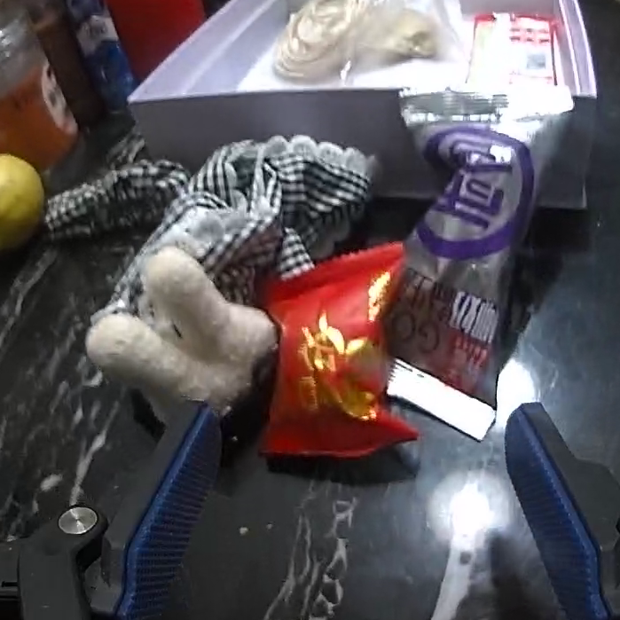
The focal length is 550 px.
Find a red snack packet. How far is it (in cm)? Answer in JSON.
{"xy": [332, 365], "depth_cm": 15.7}
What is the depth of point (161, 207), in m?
0.249
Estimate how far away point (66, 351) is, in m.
0.219
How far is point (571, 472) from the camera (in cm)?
9.1
